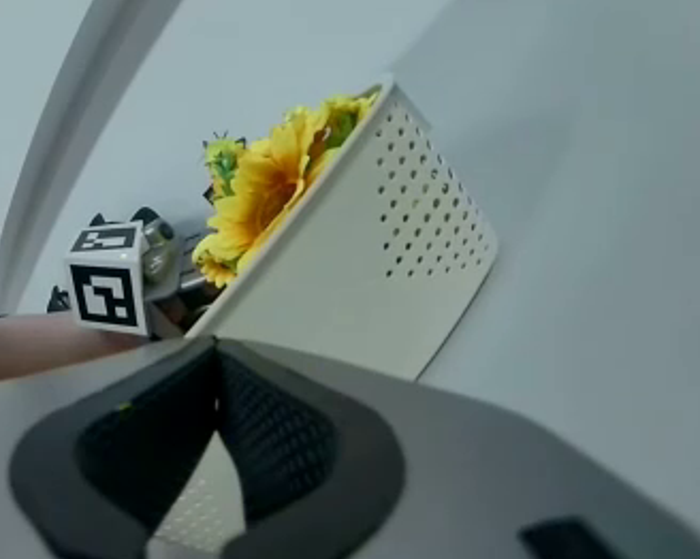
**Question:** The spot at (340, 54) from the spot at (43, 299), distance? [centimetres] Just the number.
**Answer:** 186.9

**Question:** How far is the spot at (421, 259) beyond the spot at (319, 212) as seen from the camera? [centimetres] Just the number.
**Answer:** 4.1

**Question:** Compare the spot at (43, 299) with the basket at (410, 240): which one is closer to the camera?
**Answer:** basket at (410, 240)

